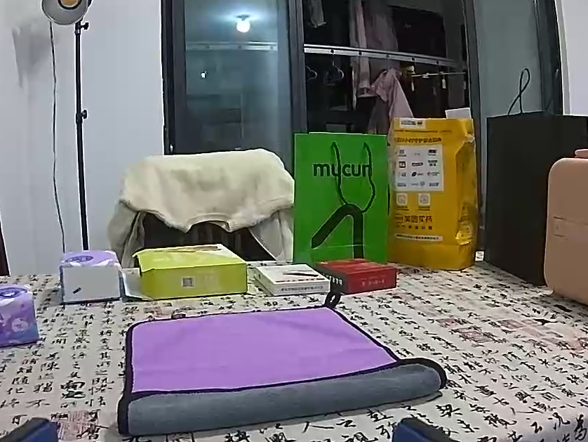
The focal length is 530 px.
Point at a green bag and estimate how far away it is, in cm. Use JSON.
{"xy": [340, 213], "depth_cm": 98.6}
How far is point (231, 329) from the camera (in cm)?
66.0
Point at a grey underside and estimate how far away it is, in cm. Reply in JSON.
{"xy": [165, 413], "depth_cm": 41.8}
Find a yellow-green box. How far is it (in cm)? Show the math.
Pixel: (208, 267)
Opposite edges: (140, 275), (246, 267)
Span in pixels = sqrt((246 - 140)**2 + (275 - 267)**2) = 106 px
Physical span ~ 17.2 cm
Distance from the camera = focal length * physical span / span in pixels = 530 * 17.2 / 106 = 86.0 cm
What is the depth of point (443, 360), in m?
0.54
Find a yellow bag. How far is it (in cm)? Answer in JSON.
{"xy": [433, 185], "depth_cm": 97.3}
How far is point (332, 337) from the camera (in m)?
0.62
